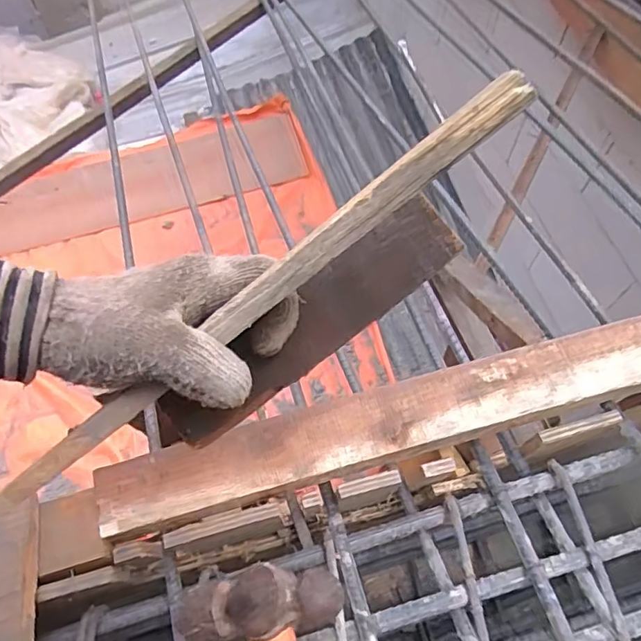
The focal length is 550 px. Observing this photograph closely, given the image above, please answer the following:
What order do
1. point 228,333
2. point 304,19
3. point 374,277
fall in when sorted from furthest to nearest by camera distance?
point 304,19 > point 374,277 > point 228,333

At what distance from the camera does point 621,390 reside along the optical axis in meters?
0.466

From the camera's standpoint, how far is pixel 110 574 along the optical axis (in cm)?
41.9

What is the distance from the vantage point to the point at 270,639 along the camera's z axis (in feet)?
1.152

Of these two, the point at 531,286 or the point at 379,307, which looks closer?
the point at 379,307

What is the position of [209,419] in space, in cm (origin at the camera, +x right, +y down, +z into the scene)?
(-6.8, 6.1, 33.0)

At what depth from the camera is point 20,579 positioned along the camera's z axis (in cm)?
39.4

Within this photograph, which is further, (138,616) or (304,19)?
(304,19)

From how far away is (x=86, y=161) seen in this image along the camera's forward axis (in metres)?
2.490

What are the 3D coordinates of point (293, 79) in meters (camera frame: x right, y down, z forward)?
(-0.120, -1.072, 2.460)

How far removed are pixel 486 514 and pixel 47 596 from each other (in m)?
0.453

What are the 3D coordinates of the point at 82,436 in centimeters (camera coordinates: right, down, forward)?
(-13.3, 6.5, 30.0)

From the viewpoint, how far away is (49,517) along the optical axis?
43.3 cm

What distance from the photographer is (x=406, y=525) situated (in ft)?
1.533

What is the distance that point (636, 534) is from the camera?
0.453 meters

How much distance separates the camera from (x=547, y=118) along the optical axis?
1075 mm

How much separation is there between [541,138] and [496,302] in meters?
0.504

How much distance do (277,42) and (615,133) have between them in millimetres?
1698

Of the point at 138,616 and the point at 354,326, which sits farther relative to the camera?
the point at 138,616

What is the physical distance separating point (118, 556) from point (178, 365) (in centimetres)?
26.8

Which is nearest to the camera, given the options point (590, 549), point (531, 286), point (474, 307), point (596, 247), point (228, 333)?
point (228, 333)

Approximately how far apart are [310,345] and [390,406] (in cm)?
16.2

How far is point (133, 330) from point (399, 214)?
155 mm
